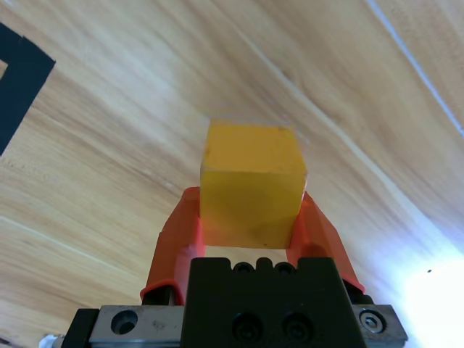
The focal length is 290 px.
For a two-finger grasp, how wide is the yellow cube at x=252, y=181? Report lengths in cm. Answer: 4.2
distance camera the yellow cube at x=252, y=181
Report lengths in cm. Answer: 11.2
